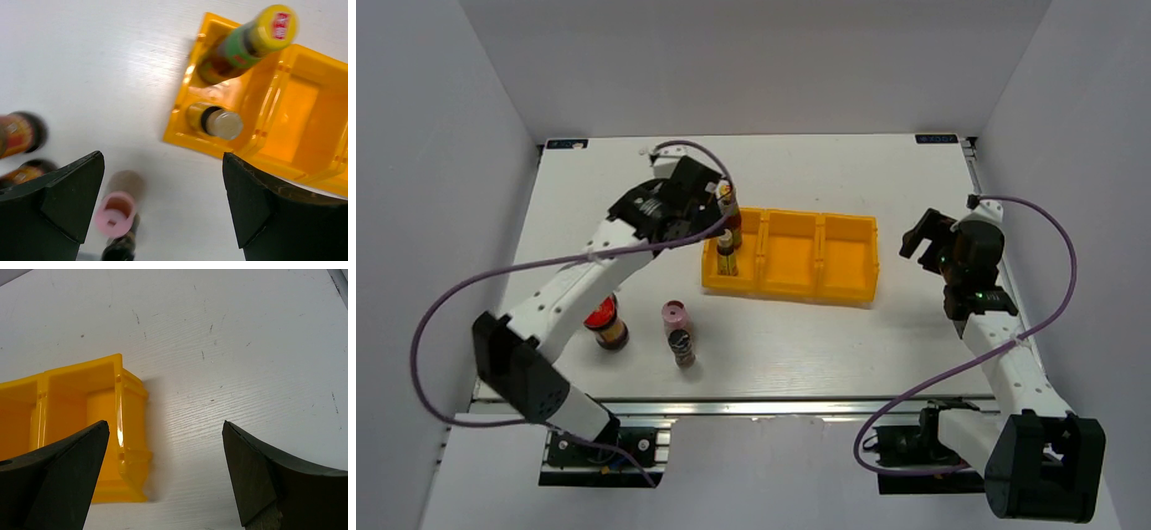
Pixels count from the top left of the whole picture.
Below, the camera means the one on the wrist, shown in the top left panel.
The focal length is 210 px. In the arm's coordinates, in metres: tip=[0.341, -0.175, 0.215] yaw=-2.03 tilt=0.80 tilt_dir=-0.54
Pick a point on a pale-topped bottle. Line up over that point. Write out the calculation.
Pale-topped bottle: at (221, 123)
Spot straight below the gripper: (156, 131)
Error right in the image ≈ 0.059 m
Error up in the image ≈ 0.021 m
Image right, in the arm's axes = (cos(yaw), sin(yaw)) = (cos(-2.03), sin(-2.03)) = (-0.443, -0.896)
Image up, in the arm's axes = (-sin(yaw), cos(yaw)) = (0.896, -0.443)
Move = error right * image right + error up * image up = 0.059 * (-0.443, -0.896) + 0.021 * (0.896, -0.443) = (-0.007, -0.062) m
New position = tip + move = (0.341, -0.175) + (-0.007, -0.062) = (0.334, -0.237) m
Distance to move = sqrt((-0.007)^2 + (-0.062)^2) = 0.062 m
Lined up before moving (within 0.02 m)? 0.062 >= 0.02, so no
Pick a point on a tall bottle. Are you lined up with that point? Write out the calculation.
Tall bottle: at (247, 44)
Spot straight below the gripper: (156, 131)
Error right in the image ≈ 0.073 m
Error up in the image ≈ 0.087 m
Image right, in the arm's axes = (cos(yaw), sin(yaw)) = (cos(-2.03), sin(-2.03)) = (-0.443, -0.896)
Image up, in the arm's axes = (-sin(yaw), cos(yaw)) = (0.896, -0.443)
Move = error right * image right + error up * image up = 0.073 * (-0.443, -0.896) + 0.087 * (0.896, -0.443) = (0.046, -0.104) m
New position = tip + move = (0.341, -0.175) + (0.046, -0.104) = (0.387, -0.279) m
Distance to move = sqrt(0.046^2 + (-0.104)^2) = 0.114 m
Lined up (within 0.02 m)? 0.114 >= 0.02, so no
